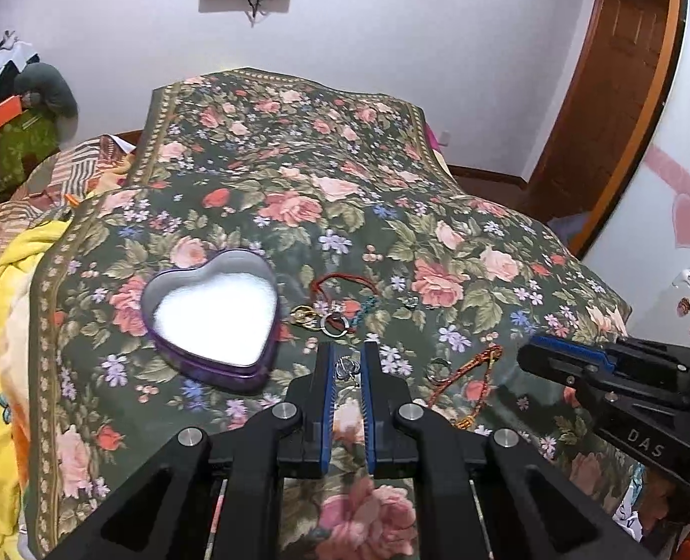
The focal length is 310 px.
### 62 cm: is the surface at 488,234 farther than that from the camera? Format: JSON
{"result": false}

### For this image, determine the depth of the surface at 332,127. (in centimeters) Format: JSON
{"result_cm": 65.3}

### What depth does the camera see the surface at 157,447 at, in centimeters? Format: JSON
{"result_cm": 13.5}

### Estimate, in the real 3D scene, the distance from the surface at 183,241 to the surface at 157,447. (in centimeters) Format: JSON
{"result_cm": 18.0}

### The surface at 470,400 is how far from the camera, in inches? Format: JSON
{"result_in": 8.1}

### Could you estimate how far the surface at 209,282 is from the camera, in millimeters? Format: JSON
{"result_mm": 211}

